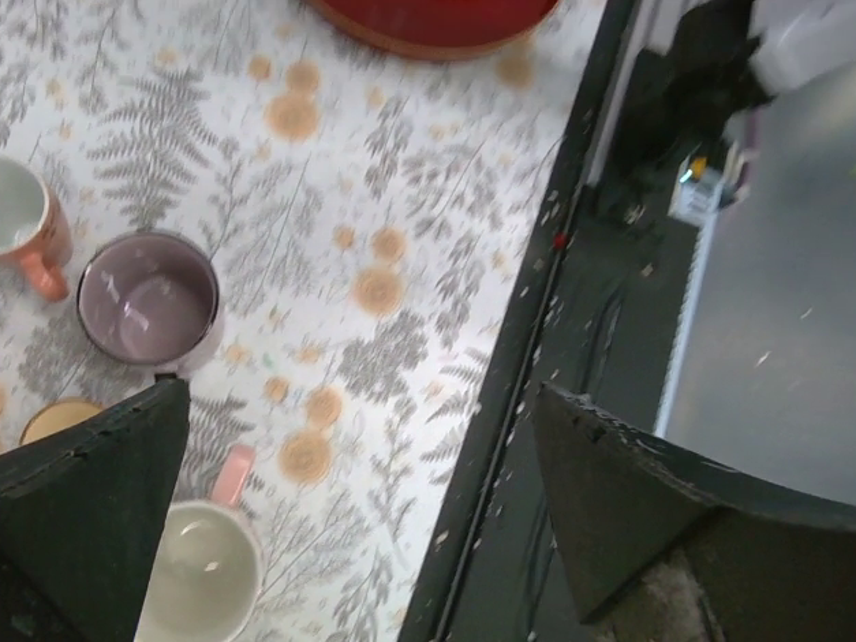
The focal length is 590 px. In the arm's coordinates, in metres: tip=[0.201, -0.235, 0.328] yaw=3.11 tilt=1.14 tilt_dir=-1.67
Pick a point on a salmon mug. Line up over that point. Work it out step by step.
Salmon mug: at (2, 219)
Spot straight below the gripper: (301, 448)
Error right in the image ≈ -0.213 m
Error up in the image ≈ 0.147 m
Image right, in the arm's axes = (cos(yaw), sin(yaw)) = (cos(3.11), sin(3.11)) = (-1.000, 0.032)
Image up, in the arm's axes = (-sin(yaw), cos(yaw)) = (-0.032, -1.000)
Move = error right · image right + error up · image up = -0.213 · (-1.000, 0.032) + 0.147 · (-0.032, -1.000) = (0.208, -0.154) m
Target = tip + move = (0.201, -0.235) + (0.208, -0.154) = (0.409, -0.389) m
Length of the move = √(0.208² + (-0.154)²) = 0.259 m
Lined up before the move (within 0.02 m)? 0.259 ≥ 0.02, so no
